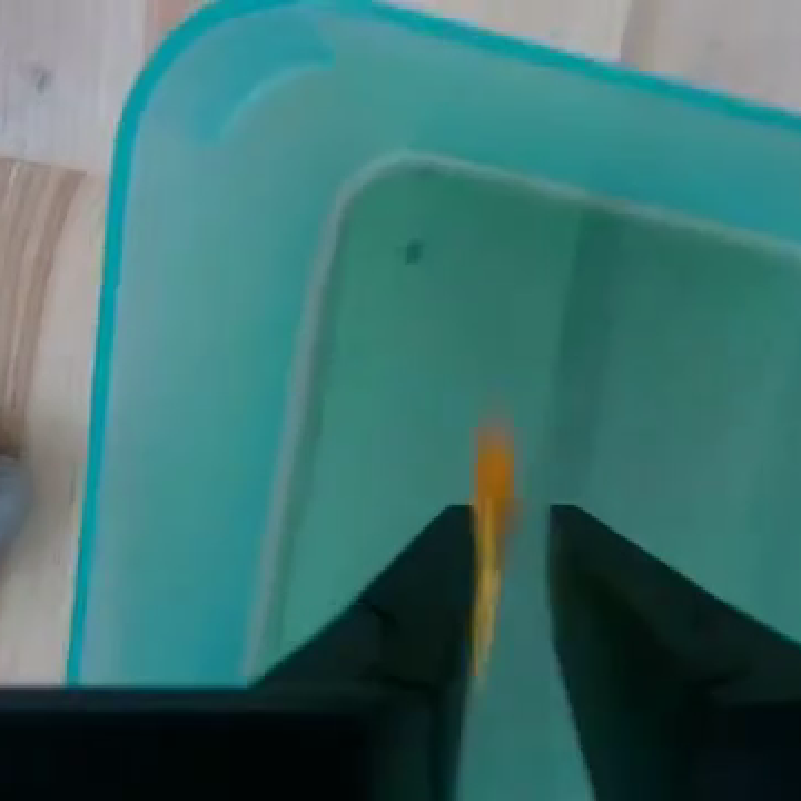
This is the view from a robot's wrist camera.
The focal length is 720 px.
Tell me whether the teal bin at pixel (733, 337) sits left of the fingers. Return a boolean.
false
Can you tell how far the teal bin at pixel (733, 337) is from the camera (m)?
approximately 0.141 m
